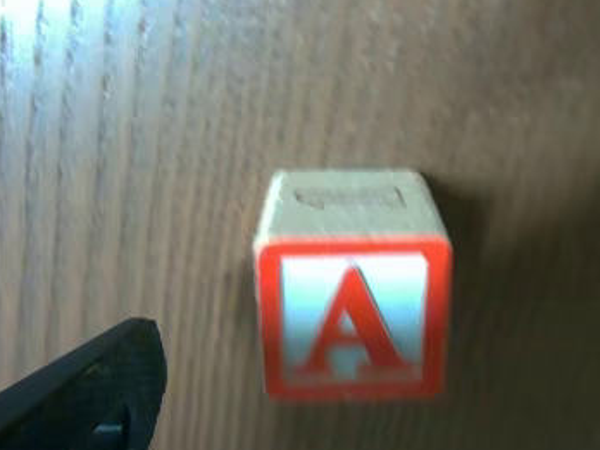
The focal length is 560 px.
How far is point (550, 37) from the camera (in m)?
0.11
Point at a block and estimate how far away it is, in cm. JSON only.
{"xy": [350, 245], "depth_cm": 8.7}
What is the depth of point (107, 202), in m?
0.11
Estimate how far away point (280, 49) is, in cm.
10.6
